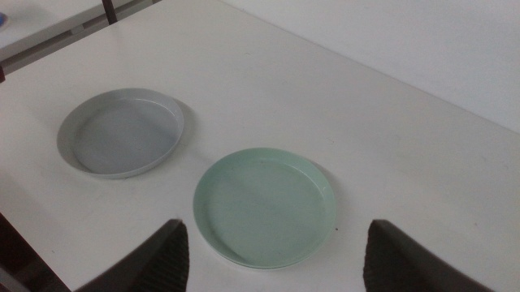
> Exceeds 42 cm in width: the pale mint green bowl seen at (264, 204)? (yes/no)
no
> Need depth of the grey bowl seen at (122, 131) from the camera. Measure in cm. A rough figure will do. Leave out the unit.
58
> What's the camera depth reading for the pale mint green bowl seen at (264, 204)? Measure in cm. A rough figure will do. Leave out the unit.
49
